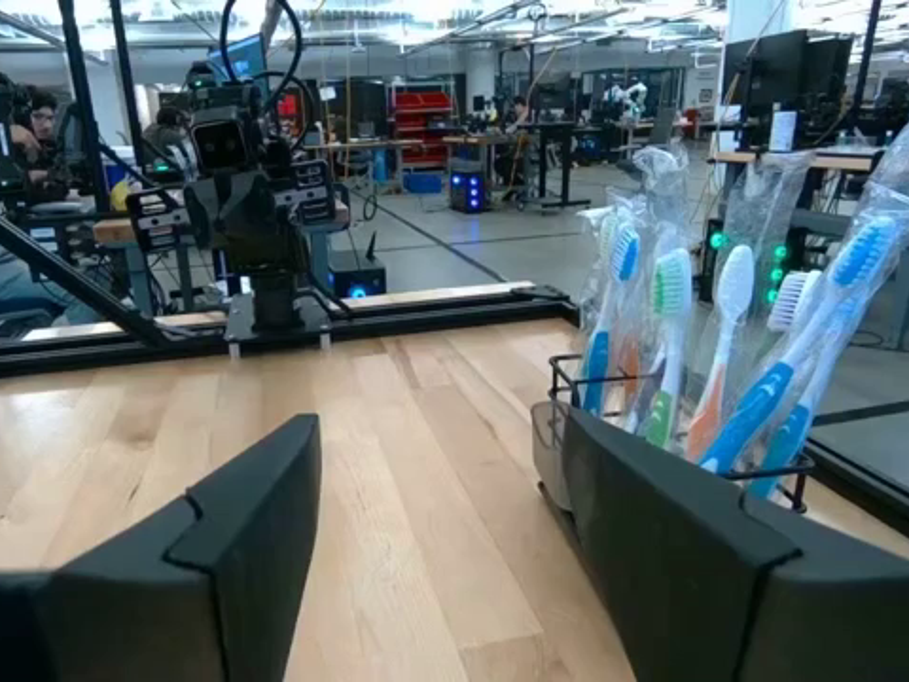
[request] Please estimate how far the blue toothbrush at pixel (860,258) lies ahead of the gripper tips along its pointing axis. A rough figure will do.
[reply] 14 cm
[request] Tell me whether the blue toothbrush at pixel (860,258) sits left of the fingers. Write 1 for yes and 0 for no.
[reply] 0
